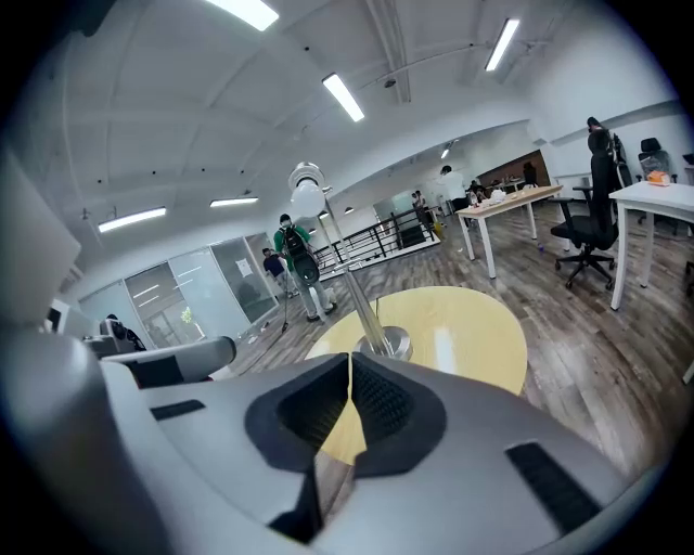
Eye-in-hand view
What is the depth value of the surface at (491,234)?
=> 8.4 feet.
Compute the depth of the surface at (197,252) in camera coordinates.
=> 10.6 feet.
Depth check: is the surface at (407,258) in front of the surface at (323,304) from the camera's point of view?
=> No.
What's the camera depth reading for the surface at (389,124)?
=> 9.4 feet.
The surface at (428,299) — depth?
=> 1.7 feet.
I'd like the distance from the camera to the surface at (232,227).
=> 13.5 feet.
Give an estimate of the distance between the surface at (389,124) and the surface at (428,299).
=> 13.9 feet.
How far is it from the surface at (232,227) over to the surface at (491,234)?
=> 21.0 feet.
